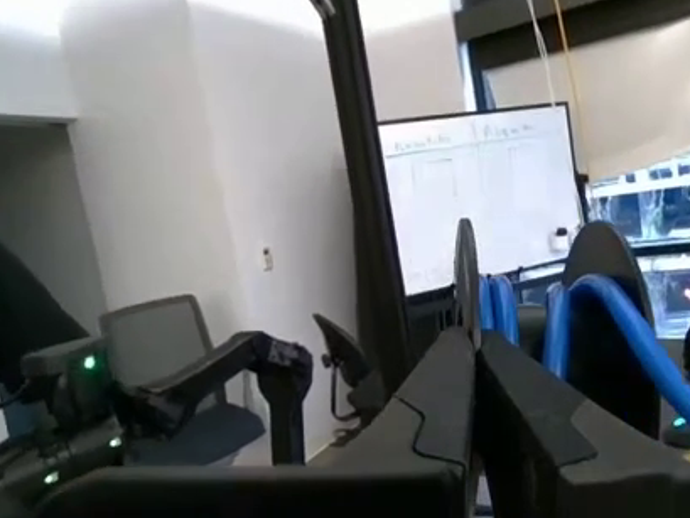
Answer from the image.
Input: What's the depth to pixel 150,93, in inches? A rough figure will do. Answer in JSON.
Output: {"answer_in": 119}
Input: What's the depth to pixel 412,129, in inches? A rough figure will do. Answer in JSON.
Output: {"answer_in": 113}
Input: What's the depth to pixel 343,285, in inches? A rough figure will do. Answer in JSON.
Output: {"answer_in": 133}
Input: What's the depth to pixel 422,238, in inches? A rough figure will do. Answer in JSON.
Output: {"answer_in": 115}
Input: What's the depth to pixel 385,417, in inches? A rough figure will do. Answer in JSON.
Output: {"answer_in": 3}
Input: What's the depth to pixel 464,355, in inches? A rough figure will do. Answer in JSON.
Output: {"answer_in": 3}
